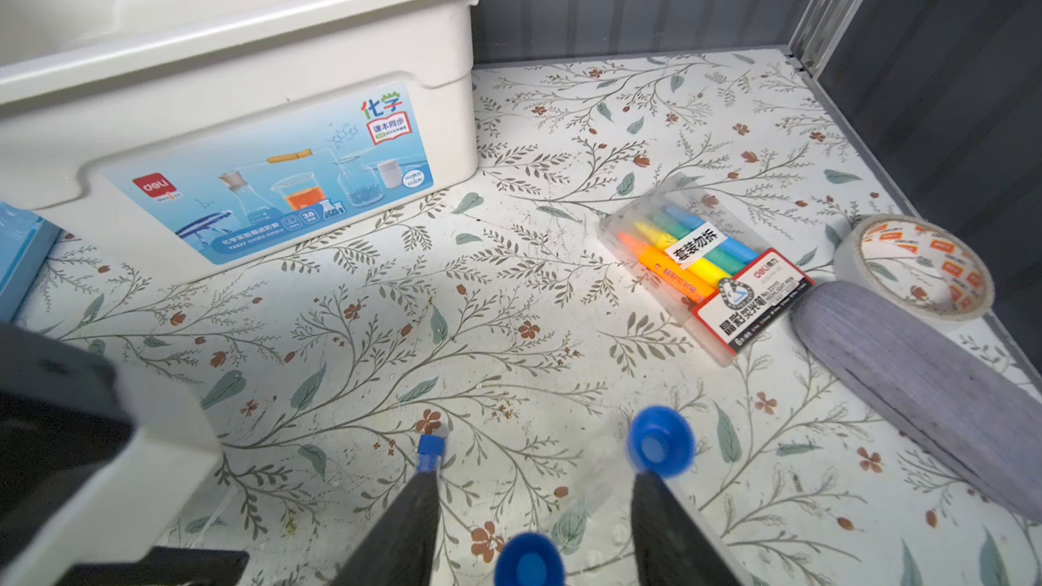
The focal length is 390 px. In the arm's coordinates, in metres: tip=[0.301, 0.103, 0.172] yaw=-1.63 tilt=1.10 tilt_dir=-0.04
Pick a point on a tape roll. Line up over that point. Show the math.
Tape roll: at (899, 256)
Spot straight below the gripper: (539, 540)
Gap right in the picture ≈ 0.296 m
Gap up in the picture ≈ 0.180 m
Picture right, in the arm's axes = (cos(yaw), sin(yaw)) = (cos(-1.63), sin(-1.63)) = (-0.059, -0.998)
Picture up, in the arm's axes = (-sin(yaw), cos(yaw)) = (0.998, -0.059)
Move = gap right · picture right + gap up · picture up = 0.296 · (-0.059, -0.998) + 0.180 · (0.998, -0.059) = (0.162, -0.306) m
Goal = tip + move = (0.301, 0.103) + (0.162, -0.306) = (0.463, -0.203) m
Length of the move = √(0.162² + (-0.306)²) = 0.346 m
Lined up before the move (within 0.02 m)? 0.346 ≥ 0.02, so no
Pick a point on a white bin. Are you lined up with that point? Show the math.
White bin: at (222, 72)
Spot straight below the gripper: (539, 540)
Gap right in the picture ≈ -0.169 m
Gap up in the picture ≈ 0.192 m
Picture right, in the arm's axes = (cos(yaw), sin(yaw)) = (cos(-1.63), sin(-1.63)) = (-0.059, -0.998)
Picture up, in the arm's axes = (-sin(yaw), cos(yaw)) = (0.998, -0.059)
Move = gap right · picture right + gap up · picture up = -0.169 · (-0.059, -0.998) + 0.192 · (0.998, -0.059) = (0.202, 0.157) m
Goal = tip + move = (0.301, 0.103) + (0.202, 0.157) = (0.503, 0.260) m
Length of the move = √(0.202² + 0.157²) = 0.256 m
Lined up (within 0.02 m)? 0.256 ≥ 0.02, so no
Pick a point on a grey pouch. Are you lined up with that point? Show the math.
Grey pouch: at (879, 368)
Spot straight below the gripper: (539, 540)
Gap right in the picture ≈ 0.208 m
Gap up in the picture ≈ 0.079 m
Picture right, in the arm's axes = (cos(yaw), sin(yaw)) = (cos(-1.63), sin(-1.63)) = (-0.059, -0.998)
Picture up, in the arm's axes = (-sin(yaw), cos(yaw)) = (0.998, -0.059)
Move = gap right · picture right + gap up · picture up = 0.208 · (-0.059, -0.998) + 0.079 · (0.998, -0.059) = (0.067, -0.212) m
Goal = tip + move = (0.301, 0.103) + (0.067, -0.212) = (0.368, -0.109) m
Length of the move = √(0.067² + (-0.212)²) = 0.222 m
Lined up (within 0.02 m)? 0.222 ≥ 0.02, so no
